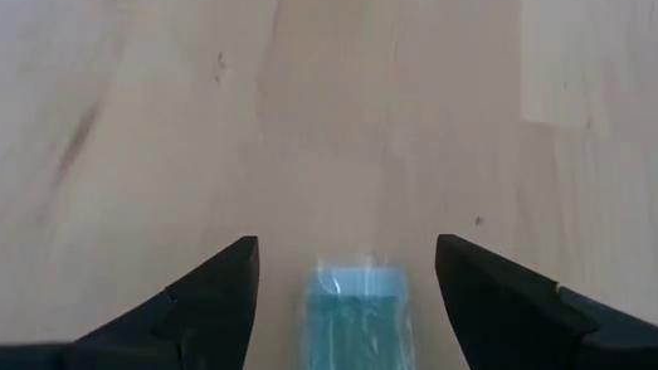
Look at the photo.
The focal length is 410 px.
Prompt: Distance from camera: which is greater, point (399, 0) or point (141, 276)?
Response: point (399, 0)

Prompt: Tell me the distance from the viewpoint to point (493, 280).
Response: 84 mm

Prompt: Is point (330, 5) further back in the scene than point (546, 239)? Return a boolean.
Response: true

Prompt: Need depth of point (250, 205) from the camera.
Response: 131 mm

Prompt: Tell me the distance from the viewpoint to point (549, 111).
Response: 154 mm

